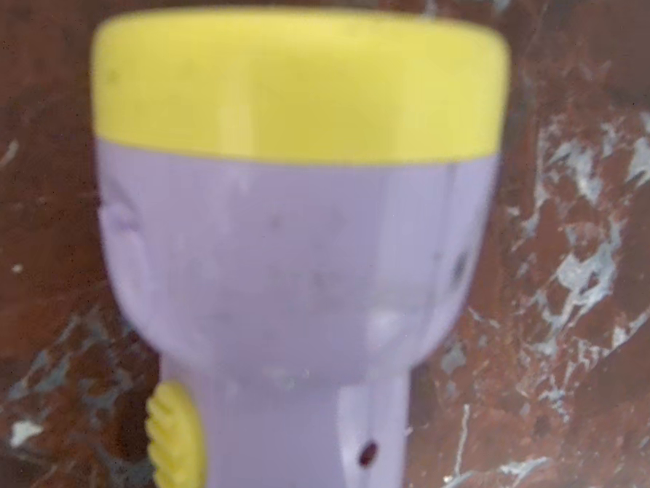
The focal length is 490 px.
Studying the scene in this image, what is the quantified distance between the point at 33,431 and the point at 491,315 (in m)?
0.103

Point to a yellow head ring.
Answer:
[300, 88]

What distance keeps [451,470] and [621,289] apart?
0.232 feet

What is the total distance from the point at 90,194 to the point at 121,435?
0.040m

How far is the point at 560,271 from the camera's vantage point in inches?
5.39

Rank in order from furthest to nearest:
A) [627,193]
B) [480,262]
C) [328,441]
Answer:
[627,193] → [480,262] → [328,441]

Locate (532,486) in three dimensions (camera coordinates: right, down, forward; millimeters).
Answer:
(62, 70, 156)

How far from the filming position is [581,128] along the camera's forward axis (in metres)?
0.127

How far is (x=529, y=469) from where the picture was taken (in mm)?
152

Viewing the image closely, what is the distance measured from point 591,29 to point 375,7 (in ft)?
0.196

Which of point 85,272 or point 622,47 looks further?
point 622,47

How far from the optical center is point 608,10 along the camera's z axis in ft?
0.402

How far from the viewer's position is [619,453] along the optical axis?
0.179 metres

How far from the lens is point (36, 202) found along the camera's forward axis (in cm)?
6.8

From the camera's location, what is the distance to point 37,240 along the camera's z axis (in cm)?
6.9

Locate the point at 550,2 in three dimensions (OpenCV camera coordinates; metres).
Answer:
(0.047, -0.047, 0.112)

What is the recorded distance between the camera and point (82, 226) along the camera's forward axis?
0.236ft

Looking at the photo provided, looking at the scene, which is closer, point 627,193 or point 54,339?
point 54,339
